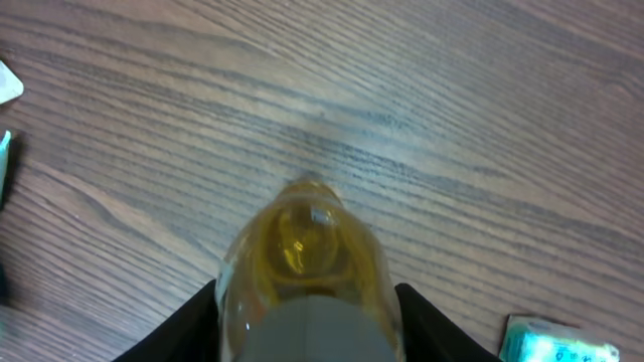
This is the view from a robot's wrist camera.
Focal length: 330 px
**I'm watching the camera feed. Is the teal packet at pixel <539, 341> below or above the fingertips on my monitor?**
The teal packet at pixel <539, 341> appears below the fingertips in the photo.

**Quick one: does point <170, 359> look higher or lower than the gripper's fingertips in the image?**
In the image, point <170, 359> appears lower than the gripper's fingertips.

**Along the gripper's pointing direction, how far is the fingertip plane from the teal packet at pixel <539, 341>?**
Approximately 5.4 cm.

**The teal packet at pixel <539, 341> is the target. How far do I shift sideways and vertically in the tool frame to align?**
It's 12.1 cm right and 8.4 cm down in the gripper's frame.

